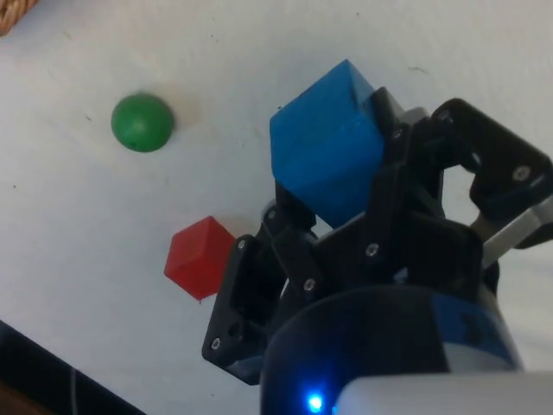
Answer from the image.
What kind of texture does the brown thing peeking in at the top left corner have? It has a woven, braided texture.
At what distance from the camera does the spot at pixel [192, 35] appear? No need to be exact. ~0.37 m.
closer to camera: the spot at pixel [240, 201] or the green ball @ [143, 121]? The green ball @ [143, 121].
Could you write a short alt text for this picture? A black robotic gripper at a blue block above a pale surface, with a green ball and a red cube nearby.
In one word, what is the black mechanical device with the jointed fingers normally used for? Gripping
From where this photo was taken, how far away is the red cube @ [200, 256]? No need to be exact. ~0.46 m.
